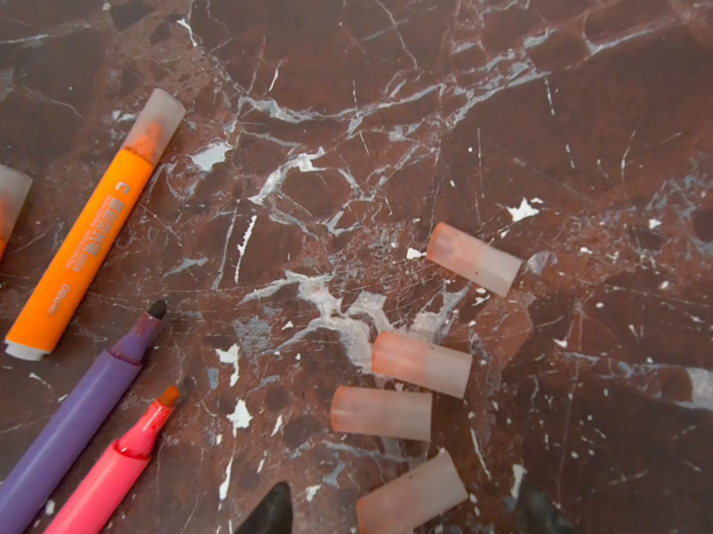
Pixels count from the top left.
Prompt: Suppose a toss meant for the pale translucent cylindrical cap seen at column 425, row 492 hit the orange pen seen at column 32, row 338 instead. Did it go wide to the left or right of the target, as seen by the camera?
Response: Left.

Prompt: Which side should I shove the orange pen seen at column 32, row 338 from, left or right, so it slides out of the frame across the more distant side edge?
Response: Left.

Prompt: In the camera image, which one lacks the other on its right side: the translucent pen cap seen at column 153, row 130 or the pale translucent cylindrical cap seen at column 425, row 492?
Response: The pale translucent cylindrical cap.

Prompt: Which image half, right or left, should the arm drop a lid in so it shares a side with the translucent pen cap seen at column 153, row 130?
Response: Left.

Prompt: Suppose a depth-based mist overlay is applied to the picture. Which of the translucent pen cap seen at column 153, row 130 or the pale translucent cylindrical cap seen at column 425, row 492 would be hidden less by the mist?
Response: The pale translucent cylindrical cap.

